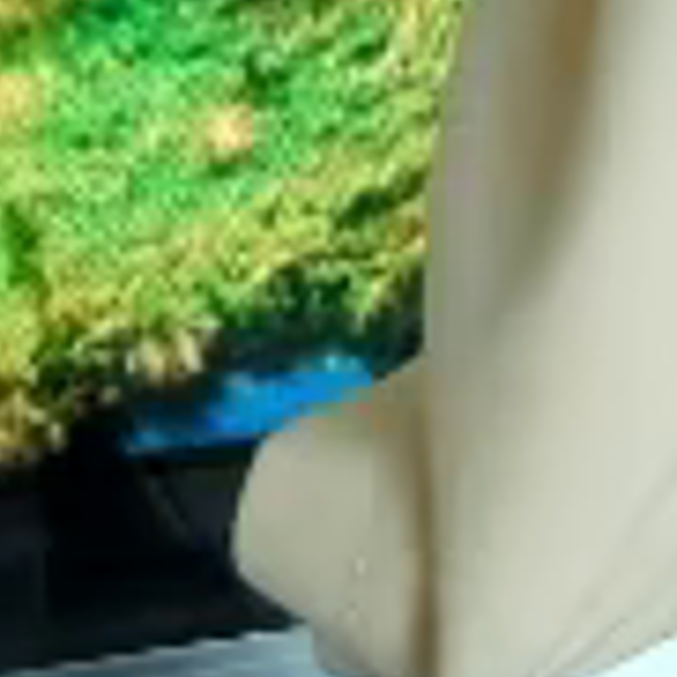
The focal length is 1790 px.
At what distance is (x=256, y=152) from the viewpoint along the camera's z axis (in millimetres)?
287

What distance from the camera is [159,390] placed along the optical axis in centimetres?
29.5

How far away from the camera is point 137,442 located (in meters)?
0.297

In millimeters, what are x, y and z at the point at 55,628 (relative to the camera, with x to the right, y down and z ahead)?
(-47, 48, 296)

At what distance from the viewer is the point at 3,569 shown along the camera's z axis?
0.971 ft

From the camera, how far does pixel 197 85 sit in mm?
282

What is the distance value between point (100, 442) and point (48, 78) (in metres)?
0.060

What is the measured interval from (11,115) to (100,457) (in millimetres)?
57

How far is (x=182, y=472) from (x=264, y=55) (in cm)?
7.0

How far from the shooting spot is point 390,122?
289mm

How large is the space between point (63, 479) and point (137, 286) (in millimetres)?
35

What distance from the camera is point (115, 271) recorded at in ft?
0.948

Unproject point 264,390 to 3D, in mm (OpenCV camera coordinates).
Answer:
(-12, 9, 299)

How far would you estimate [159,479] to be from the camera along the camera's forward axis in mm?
299

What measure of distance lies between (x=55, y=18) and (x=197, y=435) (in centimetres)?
7.1

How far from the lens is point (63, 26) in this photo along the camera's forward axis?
277 mm

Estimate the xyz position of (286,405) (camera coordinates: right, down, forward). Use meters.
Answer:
(-0.009, 0.011, 0.301)
